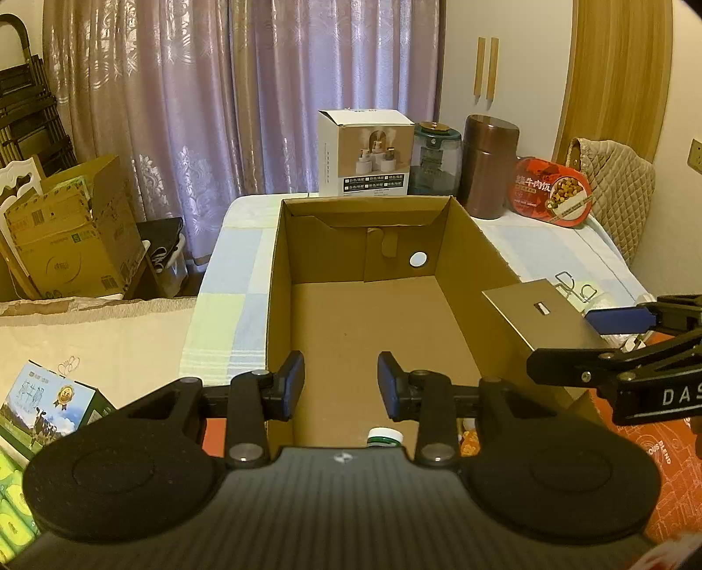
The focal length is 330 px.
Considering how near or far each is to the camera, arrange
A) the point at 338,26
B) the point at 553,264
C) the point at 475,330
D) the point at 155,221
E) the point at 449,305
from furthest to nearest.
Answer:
the point at 155,221, the point at 338,26, the point at 553,264, the point at 449,305, the point at 475,330

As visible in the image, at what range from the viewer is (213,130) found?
4.229 ft

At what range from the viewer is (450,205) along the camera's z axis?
390 mm

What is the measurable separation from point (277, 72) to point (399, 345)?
1.254 meters

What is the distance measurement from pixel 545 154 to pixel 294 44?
105.6cm

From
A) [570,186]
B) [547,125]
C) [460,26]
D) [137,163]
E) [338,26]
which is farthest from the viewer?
[137,163]

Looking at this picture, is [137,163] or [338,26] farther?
[137,163]

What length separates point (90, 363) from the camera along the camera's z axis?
2.037 ft

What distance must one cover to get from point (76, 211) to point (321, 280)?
0.804 metres

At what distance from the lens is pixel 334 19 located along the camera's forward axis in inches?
40.51

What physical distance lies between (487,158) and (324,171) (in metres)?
0.306

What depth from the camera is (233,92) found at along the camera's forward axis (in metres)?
1.170

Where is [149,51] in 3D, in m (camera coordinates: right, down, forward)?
(-0.838, -0.989, 0.975)

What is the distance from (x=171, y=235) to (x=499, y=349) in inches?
58.09

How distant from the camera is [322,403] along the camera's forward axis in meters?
0.315

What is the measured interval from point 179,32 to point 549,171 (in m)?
1.438

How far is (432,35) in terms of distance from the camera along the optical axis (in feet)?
3.568

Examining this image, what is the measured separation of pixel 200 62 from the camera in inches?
42.27

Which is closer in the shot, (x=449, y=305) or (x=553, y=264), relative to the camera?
(x=449, y=305)

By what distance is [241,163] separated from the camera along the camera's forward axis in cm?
137.4

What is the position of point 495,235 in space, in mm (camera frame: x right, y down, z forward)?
(285, -82, 566)

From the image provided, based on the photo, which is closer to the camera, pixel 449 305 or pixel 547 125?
pixel 449 305

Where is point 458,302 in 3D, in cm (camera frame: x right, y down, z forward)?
(14.4, 2.9, 39.3)
